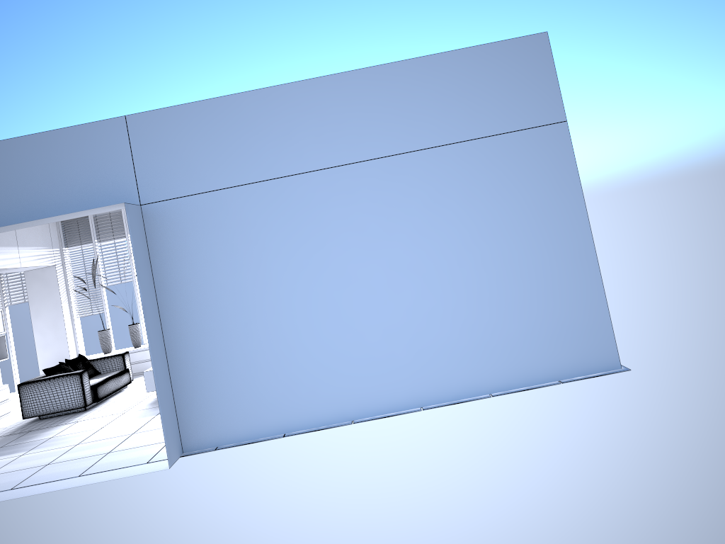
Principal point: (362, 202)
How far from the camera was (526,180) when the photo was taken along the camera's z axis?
5.55 m

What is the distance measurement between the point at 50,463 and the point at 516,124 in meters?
5.46

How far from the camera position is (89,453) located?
6115 mm

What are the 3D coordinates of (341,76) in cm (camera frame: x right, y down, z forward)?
(-19, -114, 565)

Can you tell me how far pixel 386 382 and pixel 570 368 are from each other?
1.60 meters

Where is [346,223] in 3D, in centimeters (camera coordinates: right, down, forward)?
(-14, 19, 557)

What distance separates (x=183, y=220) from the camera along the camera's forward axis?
5600 millimetres

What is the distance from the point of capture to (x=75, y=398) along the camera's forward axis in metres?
8.38

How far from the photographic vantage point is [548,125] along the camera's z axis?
558 centimetres

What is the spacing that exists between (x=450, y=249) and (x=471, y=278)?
32 cm

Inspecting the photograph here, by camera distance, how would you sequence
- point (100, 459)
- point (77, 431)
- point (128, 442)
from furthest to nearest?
point (77, 431) > point (128, 442) > point (100, 459)

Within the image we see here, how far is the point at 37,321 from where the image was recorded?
1150 centimetres

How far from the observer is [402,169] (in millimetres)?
5586

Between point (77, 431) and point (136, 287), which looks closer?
point (77, 431)

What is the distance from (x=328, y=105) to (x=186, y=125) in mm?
1302

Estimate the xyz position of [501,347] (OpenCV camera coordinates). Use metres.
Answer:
(1.22, 1.27, 5.46)

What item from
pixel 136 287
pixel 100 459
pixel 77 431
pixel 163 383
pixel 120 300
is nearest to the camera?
pixel 163 383

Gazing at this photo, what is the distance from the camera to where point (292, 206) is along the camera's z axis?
5586 mm

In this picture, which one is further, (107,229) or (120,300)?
(120,300)

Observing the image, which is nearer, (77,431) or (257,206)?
(257,206)

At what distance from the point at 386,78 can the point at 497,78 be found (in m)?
1.00

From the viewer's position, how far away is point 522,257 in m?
5.51

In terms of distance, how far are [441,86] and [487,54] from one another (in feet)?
1.66
